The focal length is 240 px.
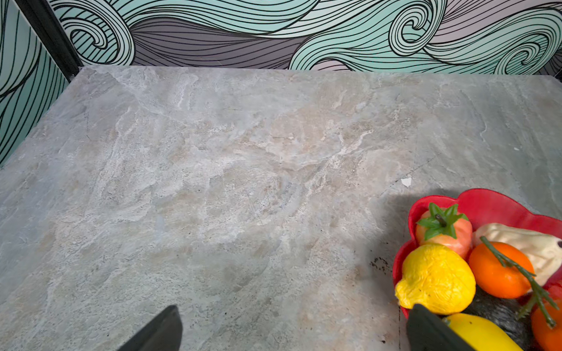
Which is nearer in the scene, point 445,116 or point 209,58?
point 445,116

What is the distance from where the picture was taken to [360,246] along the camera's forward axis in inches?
11.10

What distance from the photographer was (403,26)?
0.515 m

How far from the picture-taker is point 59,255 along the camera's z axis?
269 millimetres

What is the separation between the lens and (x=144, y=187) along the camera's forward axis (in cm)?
32.7

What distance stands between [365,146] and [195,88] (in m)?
0.336

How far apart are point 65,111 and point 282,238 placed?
0.417m

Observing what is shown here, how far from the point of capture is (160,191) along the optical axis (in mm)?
323

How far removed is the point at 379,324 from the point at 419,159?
255mm

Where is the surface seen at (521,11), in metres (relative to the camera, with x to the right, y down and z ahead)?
(0.540, -0.346, 0.498)

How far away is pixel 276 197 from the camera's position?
0.323m

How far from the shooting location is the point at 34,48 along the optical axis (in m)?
0.434

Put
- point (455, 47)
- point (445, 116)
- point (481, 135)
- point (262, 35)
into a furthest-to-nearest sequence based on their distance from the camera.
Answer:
point (455, 47) > point (262, 35) > point (445, 116) > point (481, 135)

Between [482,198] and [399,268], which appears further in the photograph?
[482,198]

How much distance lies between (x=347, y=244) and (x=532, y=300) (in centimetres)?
16.0

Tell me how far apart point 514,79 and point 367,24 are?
41.3 centimetres

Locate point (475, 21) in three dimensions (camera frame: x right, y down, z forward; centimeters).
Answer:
(44.3, -32.7, 51.2)

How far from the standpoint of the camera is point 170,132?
1.294ft

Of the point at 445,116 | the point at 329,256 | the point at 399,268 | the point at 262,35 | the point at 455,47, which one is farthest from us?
the point at 455,47

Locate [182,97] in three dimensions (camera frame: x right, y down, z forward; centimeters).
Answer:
(-18.1, -13.5, 45.1)

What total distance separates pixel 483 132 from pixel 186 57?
2.041 ft

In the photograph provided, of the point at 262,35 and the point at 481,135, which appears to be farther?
the point at 262,35

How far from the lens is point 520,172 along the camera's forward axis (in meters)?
0.370
